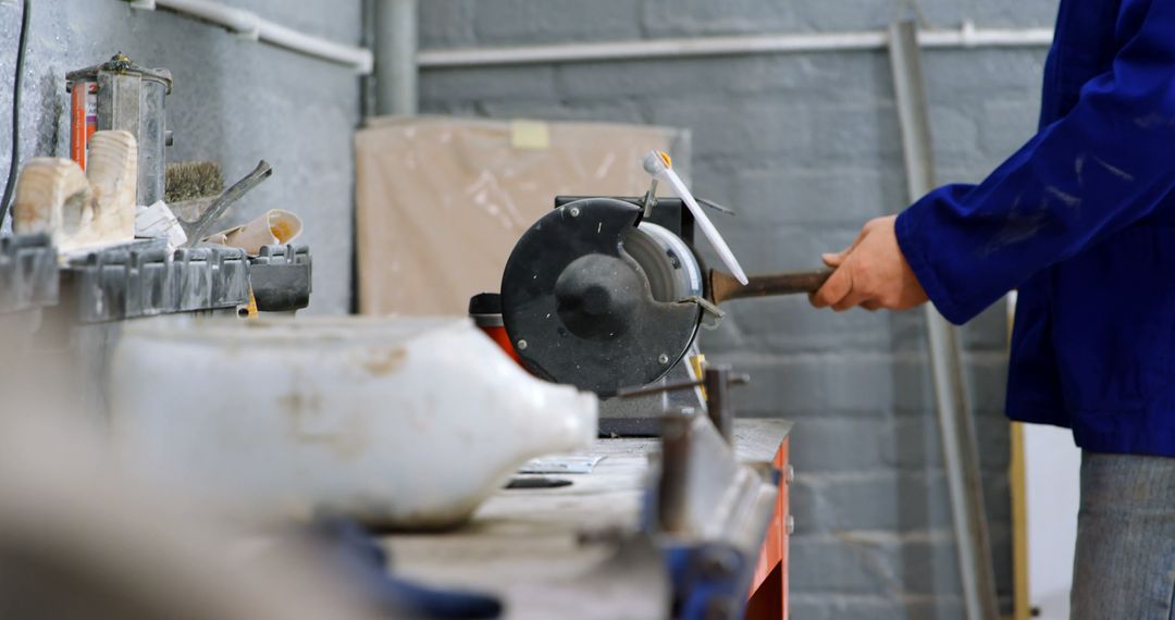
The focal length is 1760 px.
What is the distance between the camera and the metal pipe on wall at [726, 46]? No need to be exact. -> 2.5 m
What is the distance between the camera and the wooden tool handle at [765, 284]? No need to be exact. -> 1.7 m
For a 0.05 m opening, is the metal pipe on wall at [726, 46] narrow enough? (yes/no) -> yes
